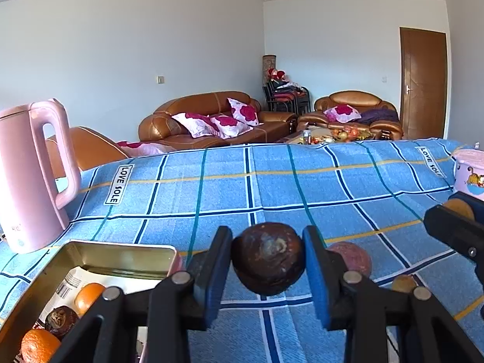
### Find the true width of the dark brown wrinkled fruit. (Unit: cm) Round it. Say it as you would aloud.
four centimetres

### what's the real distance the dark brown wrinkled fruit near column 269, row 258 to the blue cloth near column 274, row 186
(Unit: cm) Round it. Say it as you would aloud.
twenty-seven centimetres

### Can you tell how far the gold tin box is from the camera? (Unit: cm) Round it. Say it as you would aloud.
twenty centimetres

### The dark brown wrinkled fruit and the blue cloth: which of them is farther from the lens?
the blue cloth

